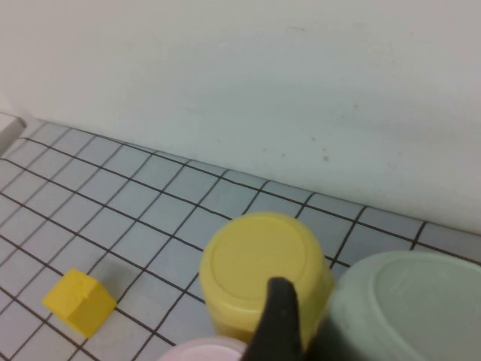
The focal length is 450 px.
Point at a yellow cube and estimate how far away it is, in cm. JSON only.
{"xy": [77, 300], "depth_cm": 34.9}
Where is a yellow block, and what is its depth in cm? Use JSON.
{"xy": [258, 247], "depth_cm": 21.4}
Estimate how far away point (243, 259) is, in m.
0.211
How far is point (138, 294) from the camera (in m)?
0.377
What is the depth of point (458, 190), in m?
0.307
